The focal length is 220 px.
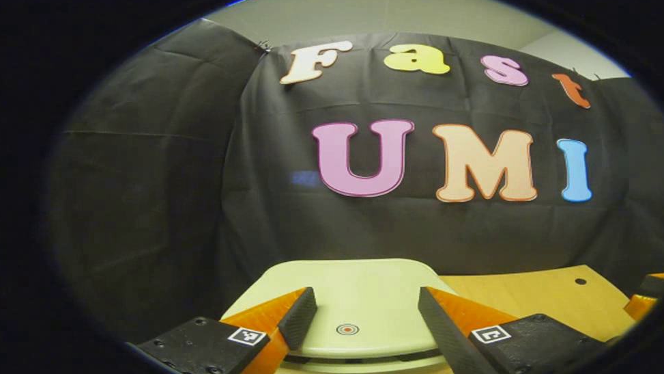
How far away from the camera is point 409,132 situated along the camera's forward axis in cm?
57.9

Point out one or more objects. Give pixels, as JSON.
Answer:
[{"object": "pale green bin lid", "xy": [360, 294]}]

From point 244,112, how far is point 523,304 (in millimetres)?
1305

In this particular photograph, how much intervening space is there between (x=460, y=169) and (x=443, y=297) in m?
0.540

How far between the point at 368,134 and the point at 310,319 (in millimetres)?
591

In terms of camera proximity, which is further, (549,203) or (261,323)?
(549,203)

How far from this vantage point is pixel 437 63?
0.573 metres

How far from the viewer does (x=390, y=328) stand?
0.365ft

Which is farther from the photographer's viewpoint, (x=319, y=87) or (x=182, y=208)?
(x=319, y=87)

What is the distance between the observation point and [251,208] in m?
0.793

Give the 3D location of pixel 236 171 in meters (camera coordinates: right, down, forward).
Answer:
(-0.370, -0.075, 0.772)

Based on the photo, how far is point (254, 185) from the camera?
2.556 ft

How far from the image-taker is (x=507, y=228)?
0.515 metres

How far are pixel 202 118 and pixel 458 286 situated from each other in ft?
3.573

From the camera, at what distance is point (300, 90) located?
72.3cm

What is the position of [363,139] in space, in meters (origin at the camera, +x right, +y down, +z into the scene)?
(0.091, -0.165, 0.632)

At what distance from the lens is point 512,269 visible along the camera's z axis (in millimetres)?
534

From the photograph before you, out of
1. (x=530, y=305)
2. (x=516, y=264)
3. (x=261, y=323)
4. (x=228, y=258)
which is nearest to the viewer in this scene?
(x=261, y=323)
